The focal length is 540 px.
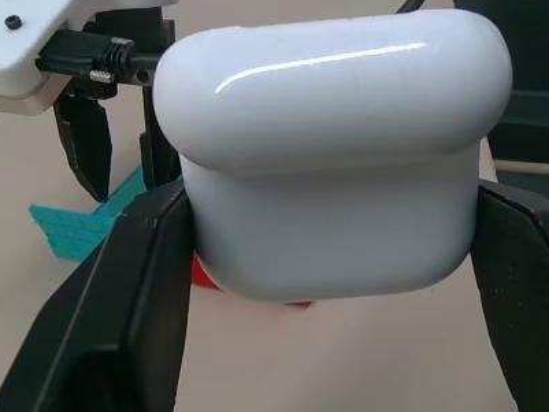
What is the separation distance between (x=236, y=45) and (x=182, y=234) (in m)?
0.032

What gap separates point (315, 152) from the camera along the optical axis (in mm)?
75

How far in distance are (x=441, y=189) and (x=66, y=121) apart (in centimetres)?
20.6

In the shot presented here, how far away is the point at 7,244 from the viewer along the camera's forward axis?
29.4 centimetres

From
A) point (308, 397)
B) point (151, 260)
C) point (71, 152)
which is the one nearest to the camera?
point (151, 260)

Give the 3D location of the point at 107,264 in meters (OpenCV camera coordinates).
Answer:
(-0.022, 0.008, 0.071)

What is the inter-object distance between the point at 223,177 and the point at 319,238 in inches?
0.74

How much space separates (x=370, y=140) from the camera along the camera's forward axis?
7.3cm

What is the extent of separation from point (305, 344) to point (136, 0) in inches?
6.14

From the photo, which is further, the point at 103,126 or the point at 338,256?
the point at 103,126

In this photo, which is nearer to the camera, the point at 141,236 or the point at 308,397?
the point at 141,236

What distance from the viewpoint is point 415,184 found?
0.280 ft

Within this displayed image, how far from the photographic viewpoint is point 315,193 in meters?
0.086

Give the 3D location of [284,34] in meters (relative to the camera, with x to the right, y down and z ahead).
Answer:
(0.001, -0.024, 0.074)

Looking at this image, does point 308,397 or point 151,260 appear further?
point 308,397

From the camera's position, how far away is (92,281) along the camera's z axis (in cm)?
6.8

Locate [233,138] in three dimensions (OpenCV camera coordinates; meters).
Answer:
(-0.006, -0.009, 0.073)

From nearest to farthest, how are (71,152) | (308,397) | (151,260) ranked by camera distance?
(151,260)
(308,397)
(71,152)

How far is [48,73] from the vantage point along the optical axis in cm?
18.6

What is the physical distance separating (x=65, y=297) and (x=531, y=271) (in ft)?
0.201

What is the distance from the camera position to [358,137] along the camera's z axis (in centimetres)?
7.3

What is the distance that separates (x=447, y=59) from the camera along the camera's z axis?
7.0 centimetres

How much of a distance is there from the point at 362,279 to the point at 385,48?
0.131ft
